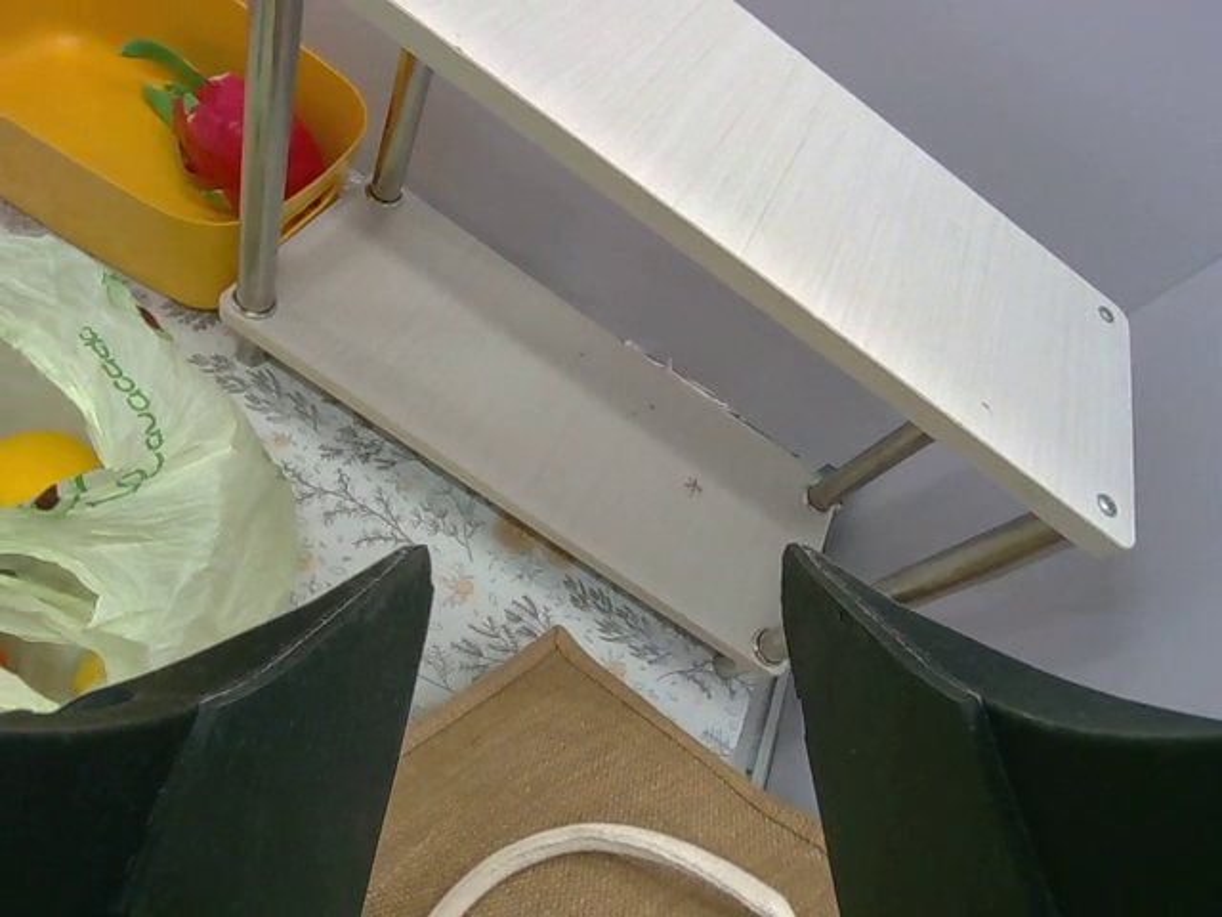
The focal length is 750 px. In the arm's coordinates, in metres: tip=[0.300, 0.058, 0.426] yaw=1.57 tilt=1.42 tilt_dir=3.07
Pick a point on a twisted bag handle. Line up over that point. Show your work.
Twisted bag handle: pixel (579, 839)
Going straight down, the gripper lands at: (500, 658)
Gap right in the picture: about 0.086 m
Gap up in the picture: about -0.034 m
Picture right, in the arm's axes = (cos(yaw), sin(yaw)) = (cos(1.57), sin(1.57)) = (0.001, 1.000)
Picture up, in the arm's axes = (-sin(yaw), cos(yaw)) = (-1.000, 0.001)
Move = gap right * picture right + gap up * picture up = 0.086 * (0.001, 1.000) + (-0.034) * (-1.000, 0.001) = (0.034, 0.086) m
New position = tip + move = (0.300, 0.058) + (0.034, 0.086) = (0.334, 0.144) m
Length of the move = sqrt(0.034^2 + 0.086^2) = 0.092 m
Lined up before the move (within 0.02 m)? 0.092 >= 0.02, so no
